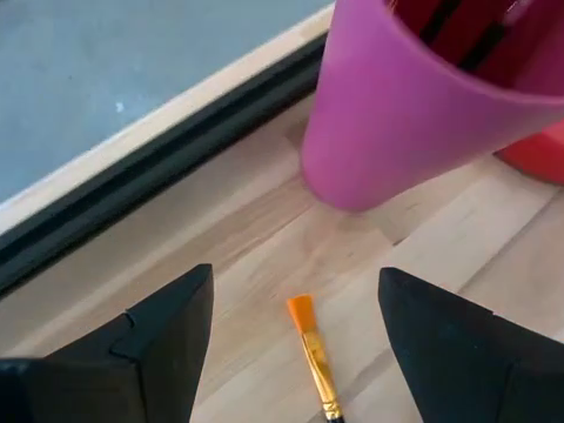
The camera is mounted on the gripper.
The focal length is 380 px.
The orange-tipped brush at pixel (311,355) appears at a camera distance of 7.2in.
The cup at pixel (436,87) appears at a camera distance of 3.6in.
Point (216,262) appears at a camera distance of 7.5in.
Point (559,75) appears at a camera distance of 4.6in.
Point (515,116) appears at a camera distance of 3.7in.
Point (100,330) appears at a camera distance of 2.6in.
